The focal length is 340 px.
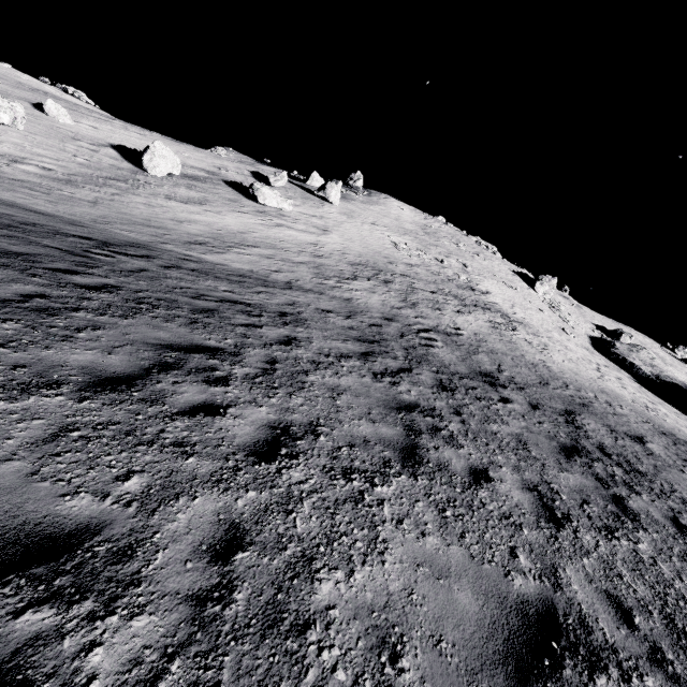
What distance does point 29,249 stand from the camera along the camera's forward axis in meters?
8.11

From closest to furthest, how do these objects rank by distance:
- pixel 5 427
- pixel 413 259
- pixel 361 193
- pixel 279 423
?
pixel 5 427, pixel 279 423, pixel 413 259, pixel 361 193

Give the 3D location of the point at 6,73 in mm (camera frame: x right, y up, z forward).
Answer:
(-32268, 25887, 32938)

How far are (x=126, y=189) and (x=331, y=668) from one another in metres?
24.1

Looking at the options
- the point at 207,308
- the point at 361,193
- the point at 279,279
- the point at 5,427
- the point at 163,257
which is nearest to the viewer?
the point at 5,427

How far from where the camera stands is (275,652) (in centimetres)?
220

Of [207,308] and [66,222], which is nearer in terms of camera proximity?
[207,308]

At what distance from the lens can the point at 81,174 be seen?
62.6ft

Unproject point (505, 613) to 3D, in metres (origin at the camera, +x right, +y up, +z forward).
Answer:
(1.45, -2.43, 3.09)

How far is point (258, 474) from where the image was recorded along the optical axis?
12.0 feet

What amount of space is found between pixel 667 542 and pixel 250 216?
25022 mm

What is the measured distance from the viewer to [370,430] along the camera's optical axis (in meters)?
5.43

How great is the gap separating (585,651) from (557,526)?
188 centimetres

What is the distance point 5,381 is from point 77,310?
2613mm

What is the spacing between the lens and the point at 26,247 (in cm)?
819

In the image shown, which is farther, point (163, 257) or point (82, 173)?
point (82, 173)

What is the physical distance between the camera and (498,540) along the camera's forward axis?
4.00 meters

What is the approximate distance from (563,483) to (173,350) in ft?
23.3

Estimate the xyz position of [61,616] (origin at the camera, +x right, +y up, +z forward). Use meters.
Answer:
(-1.64, -1.59, 2.00)

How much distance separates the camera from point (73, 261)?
27.5 ft

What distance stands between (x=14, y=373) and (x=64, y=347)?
903 millimetres

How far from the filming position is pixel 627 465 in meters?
8.12

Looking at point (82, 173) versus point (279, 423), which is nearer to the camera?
point (279, 423)
